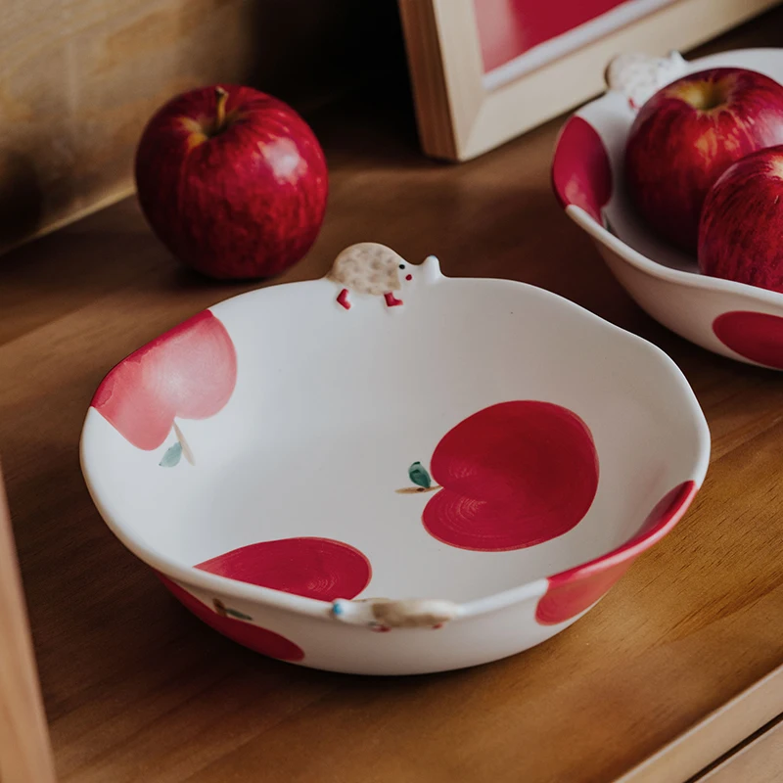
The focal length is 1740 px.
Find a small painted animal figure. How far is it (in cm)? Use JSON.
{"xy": [369, 272], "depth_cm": 62.1}
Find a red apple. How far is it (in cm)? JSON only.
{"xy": [231, 181], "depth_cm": 66.8}
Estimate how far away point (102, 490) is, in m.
0.528
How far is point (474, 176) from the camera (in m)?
0.782
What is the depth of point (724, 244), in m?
0.611
